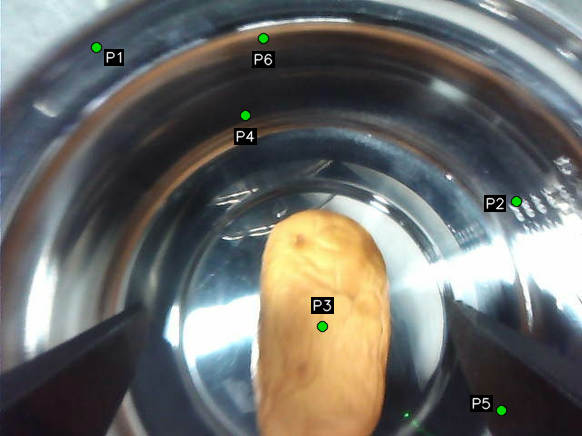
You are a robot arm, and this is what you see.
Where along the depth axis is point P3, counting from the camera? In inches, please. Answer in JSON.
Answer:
{"answer_in": 5.4}
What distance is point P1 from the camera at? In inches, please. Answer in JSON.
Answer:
{"answer_in": 4.8}
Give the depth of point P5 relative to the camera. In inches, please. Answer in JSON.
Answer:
{"answer_in": 3.5}
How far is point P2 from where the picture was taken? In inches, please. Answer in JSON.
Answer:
{"answer_in": 6.2}
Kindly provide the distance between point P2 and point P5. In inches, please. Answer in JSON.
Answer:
{"answer_in": 3.6}
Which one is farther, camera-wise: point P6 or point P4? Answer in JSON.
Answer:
{"answer": "point P4"}
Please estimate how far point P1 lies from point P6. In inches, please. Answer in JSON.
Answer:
{"answer_in": 2.0}
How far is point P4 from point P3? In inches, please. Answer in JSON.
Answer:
{"answer_in": 3.6}
